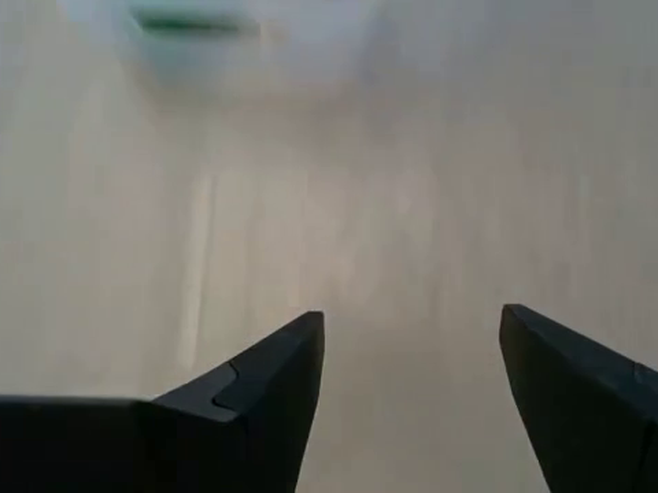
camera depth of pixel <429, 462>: 0.20 metres
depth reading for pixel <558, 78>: 0.24 metres
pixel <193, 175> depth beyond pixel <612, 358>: 0.15 metres
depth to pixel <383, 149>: 0.23 metres
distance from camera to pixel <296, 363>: 0.08 metres
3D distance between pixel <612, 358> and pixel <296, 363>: 0.05 metres
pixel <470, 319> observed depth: 0.21 metres
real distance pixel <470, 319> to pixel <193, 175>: 0.15 metres
